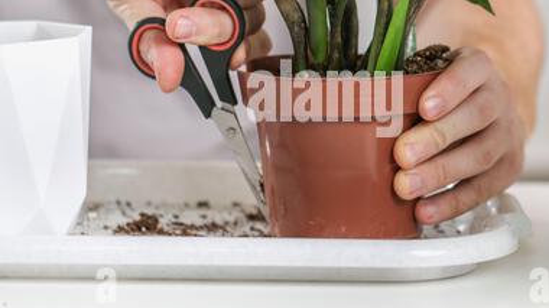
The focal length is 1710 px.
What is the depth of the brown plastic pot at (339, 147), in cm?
100.0
